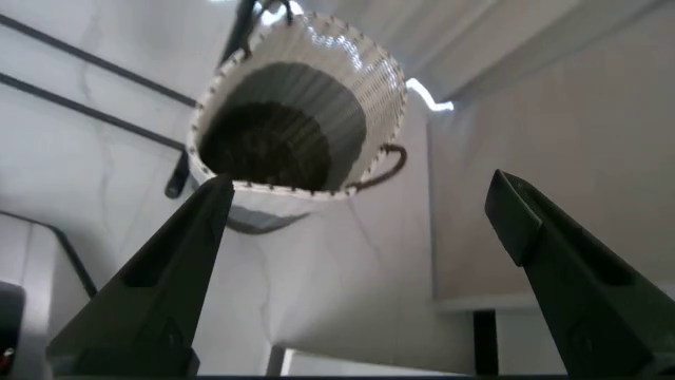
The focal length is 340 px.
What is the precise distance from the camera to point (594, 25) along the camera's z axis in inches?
39.31

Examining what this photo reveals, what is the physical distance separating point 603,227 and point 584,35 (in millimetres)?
596

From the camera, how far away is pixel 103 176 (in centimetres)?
81.2

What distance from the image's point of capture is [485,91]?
1.303m

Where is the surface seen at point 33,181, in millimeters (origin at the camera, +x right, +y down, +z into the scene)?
(-659, -25, 737)

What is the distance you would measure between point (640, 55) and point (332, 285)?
1082 mm

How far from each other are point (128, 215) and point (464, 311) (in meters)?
1.148

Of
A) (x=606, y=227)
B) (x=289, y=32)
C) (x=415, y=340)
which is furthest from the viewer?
(x=415, y=340)

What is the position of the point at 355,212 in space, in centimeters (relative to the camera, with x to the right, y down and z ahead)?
(7.4, 7.0, 115.7)

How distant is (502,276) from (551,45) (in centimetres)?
75.6

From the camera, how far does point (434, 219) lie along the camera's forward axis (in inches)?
52.42

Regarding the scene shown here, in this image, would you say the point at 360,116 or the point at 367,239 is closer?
the point at 360,116

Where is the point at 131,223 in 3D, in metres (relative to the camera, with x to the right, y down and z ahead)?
(-0.487, 0.075, 0.814)

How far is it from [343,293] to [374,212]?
0.309 meters

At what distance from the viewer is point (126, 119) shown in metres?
0.878

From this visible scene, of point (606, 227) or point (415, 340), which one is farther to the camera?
point (415, 340)

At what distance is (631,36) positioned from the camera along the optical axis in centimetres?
94.8

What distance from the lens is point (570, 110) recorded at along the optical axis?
1.040 m

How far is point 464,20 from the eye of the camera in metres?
1.063

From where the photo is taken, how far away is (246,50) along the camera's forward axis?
1.960 feet

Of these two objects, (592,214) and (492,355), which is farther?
(492,355)

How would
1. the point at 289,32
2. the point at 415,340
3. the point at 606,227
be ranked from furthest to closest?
the point at 415,340, the point at 606,227, the point at 289,32

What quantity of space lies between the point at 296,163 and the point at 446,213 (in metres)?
0.626
